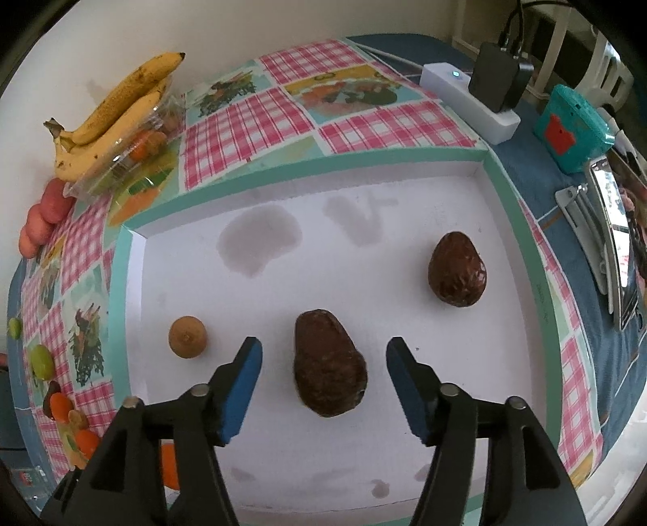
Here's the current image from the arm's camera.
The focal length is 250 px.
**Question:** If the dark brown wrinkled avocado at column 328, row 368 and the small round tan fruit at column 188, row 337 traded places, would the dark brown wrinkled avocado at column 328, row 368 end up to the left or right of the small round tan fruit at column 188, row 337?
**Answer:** left

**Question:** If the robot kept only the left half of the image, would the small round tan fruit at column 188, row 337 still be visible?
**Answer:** yes

